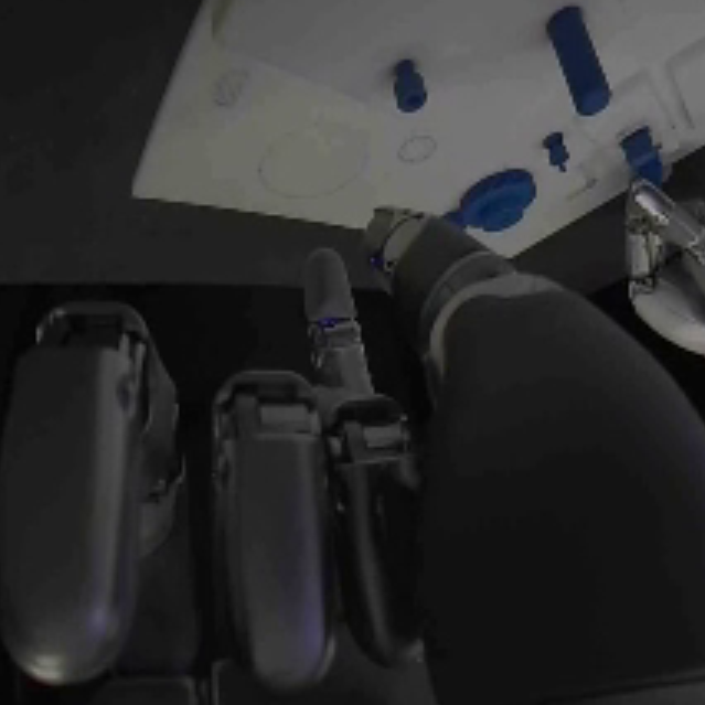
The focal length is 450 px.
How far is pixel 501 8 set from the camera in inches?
5.77

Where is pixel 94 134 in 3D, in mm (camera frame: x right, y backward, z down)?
(-121, -181, -78)

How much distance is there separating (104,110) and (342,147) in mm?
121

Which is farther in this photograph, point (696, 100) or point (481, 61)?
point (696, 100)

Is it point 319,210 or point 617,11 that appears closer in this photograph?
point 617,11

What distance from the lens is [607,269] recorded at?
2.134ft

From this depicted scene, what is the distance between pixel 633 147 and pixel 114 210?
336mm

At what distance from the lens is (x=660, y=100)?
0.231 metres

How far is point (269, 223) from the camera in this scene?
0.299 m

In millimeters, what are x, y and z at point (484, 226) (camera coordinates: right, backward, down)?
(103, -335, -80)

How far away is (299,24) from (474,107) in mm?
110

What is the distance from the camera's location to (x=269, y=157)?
0.226 m

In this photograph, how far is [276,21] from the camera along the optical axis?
13.6 centimetres

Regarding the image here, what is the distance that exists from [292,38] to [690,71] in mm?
236

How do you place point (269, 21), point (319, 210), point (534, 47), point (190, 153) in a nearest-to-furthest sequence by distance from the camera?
point (269, 21), point (534, 47), point (190, 153), point (319, 210)

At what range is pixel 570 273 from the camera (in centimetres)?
60.8

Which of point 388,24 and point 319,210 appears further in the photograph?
point 319,210

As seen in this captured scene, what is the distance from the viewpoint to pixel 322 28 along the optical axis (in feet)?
0.470

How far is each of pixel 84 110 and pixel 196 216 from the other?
10.2 centimetres

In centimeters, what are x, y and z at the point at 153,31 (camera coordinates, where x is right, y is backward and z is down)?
(-7.9, -14.7, -9.5)

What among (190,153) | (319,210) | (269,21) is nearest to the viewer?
(269,21)

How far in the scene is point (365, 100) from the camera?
0.611ft

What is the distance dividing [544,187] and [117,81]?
0.304 meters
